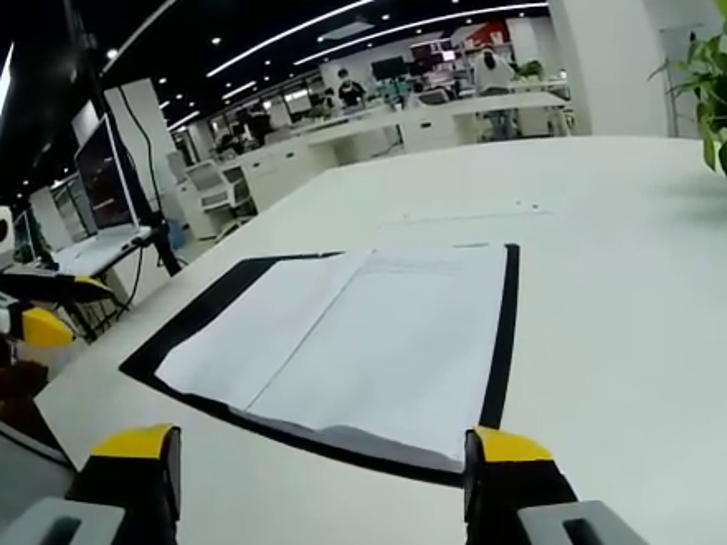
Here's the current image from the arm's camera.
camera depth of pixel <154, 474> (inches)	2
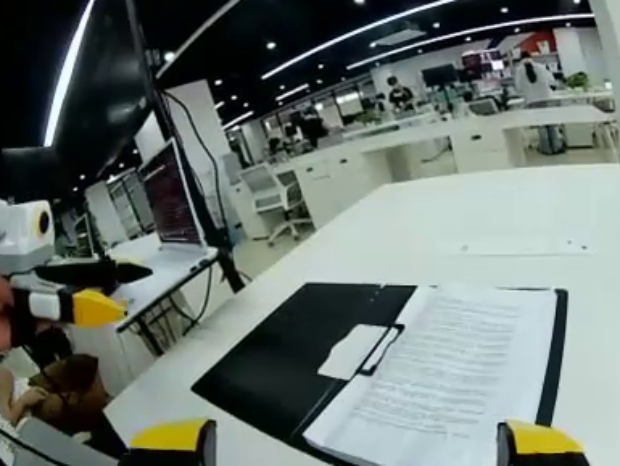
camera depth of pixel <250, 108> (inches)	226
